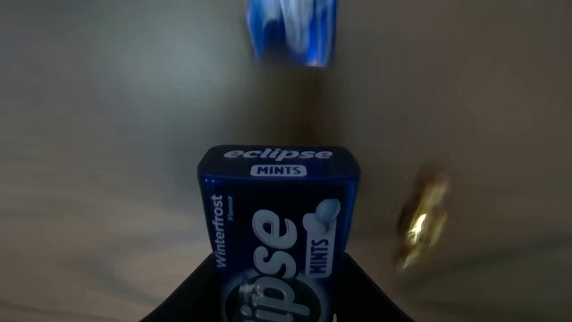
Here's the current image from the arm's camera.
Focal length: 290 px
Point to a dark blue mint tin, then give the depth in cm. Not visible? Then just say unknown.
279,241, 7.0cm

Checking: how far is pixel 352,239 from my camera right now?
17.1cm

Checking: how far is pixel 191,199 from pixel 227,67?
7.2cm

